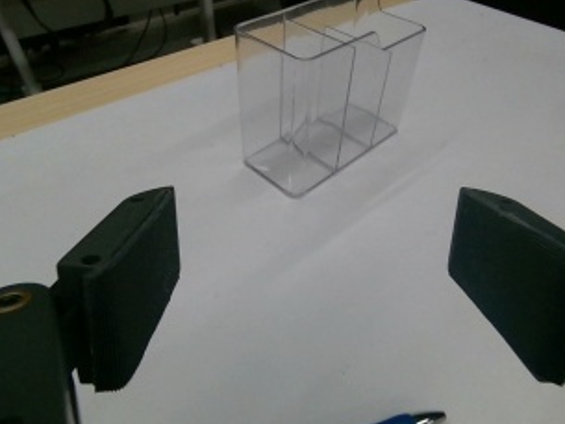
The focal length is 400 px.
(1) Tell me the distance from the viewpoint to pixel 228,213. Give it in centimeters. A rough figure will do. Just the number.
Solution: 27
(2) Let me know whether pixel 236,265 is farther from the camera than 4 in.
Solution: Yes
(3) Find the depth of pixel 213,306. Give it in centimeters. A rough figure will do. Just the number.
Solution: 22
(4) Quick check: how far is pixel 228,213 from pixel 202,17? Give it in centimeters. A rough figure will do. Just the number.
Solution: 169
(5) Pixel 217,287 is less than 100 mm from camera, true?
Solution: No
